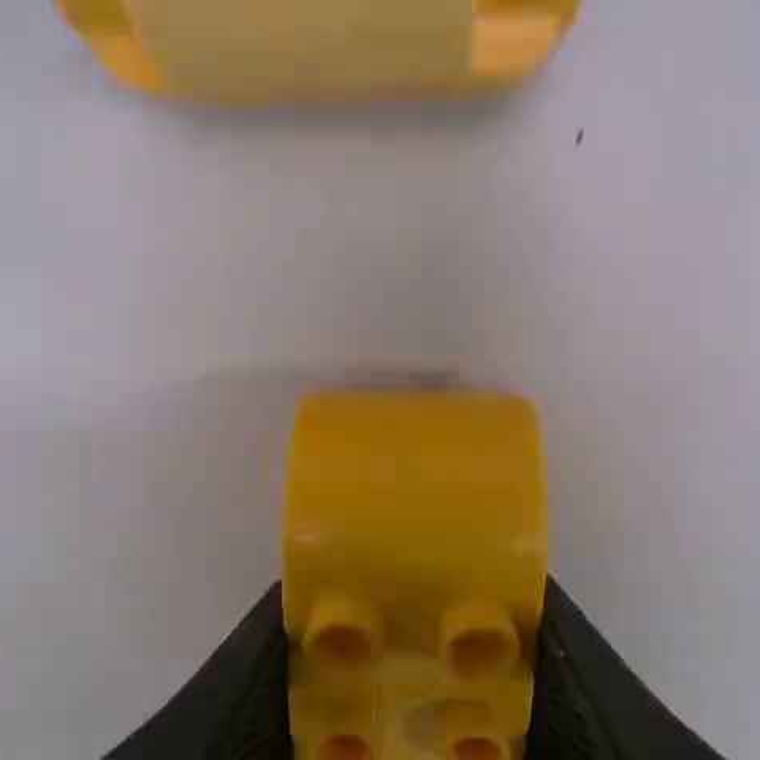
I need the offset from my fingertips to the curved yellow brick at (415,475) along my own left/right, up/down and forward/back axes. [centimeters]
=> 0.0 cm to the right / 2.9 cm up / 0.6 cm back
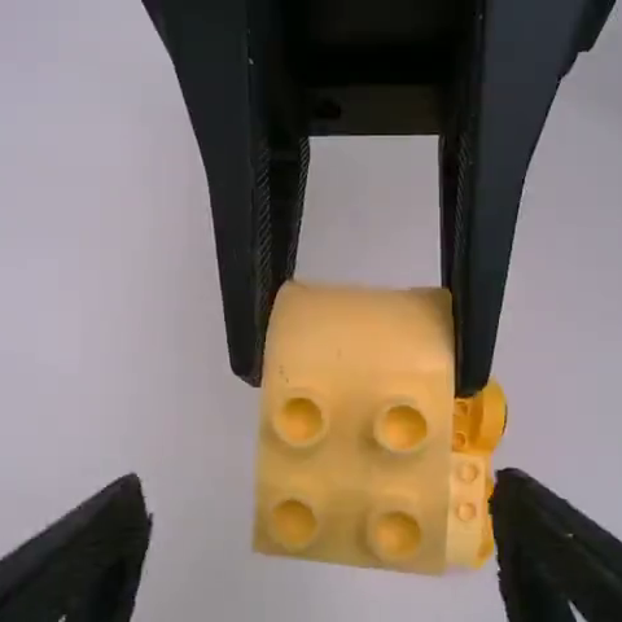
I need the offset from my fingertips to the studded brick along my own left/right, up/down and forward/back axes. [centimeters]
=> 0.5 cm to the right / 1.5 cm up / 0.9 cm back
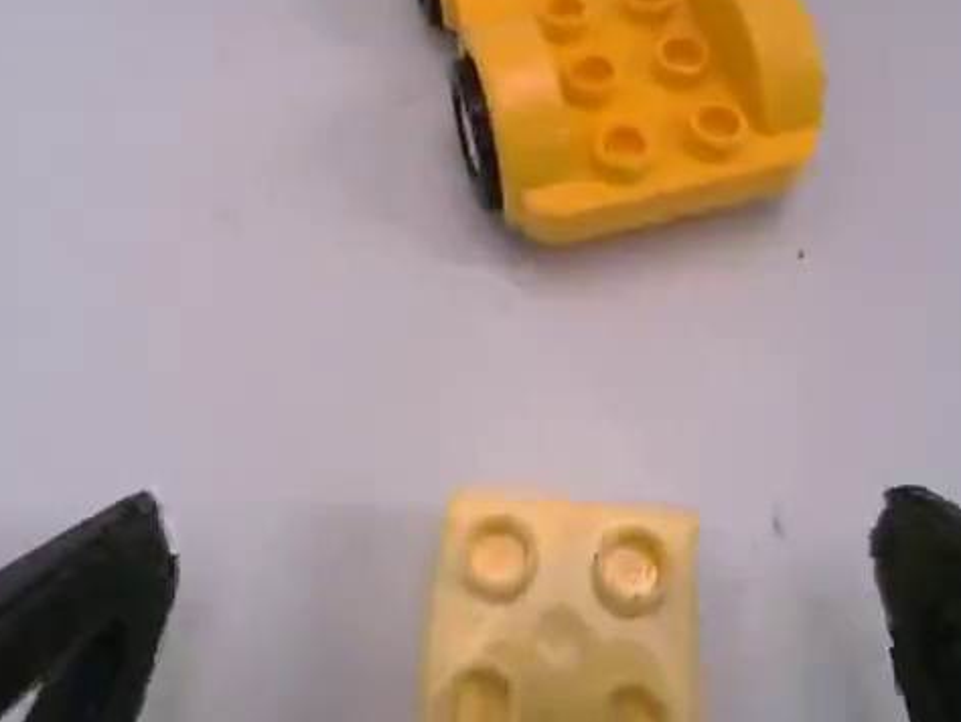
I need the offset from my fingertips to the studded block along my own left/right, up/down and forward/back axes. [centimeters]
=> 0.3 cm to the right / 0.7 cm down / 0.8 cm back
